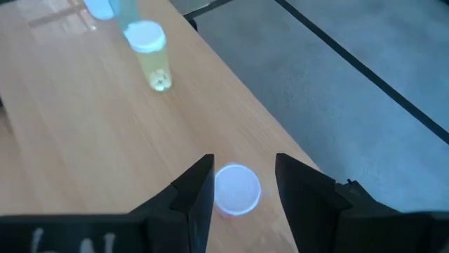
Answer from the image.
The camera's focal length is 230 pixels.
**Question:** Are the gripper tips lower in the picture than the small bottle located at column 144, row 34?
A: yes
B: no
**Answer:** A

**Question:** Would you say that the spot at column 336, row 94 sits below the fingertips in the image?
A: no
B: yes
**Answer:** A

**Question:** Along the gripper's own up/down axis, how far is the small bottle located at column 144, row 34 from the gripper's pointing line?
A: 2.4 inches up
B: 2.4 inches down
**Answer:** A

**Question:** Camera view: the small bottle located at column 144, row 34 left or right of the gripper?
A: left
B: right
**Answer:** A

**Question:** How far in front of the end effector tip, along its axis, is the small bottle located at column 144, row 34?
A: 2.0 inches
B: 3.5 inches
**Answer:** B

